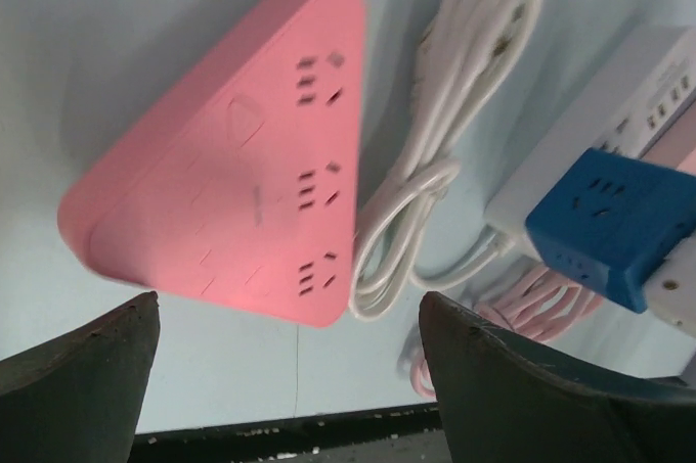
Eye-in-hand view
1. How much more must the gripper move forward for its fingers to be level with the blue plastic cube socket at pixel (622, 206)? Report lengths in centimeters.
approximately 7.8 cm
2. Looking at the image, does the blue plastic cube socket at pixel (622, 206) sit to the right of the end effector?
yes
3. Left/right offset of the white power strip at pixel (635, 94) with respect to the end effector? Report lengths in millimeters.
right by 205 mm
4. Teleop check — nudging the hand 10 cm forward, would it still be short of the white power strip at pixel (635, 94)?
yes
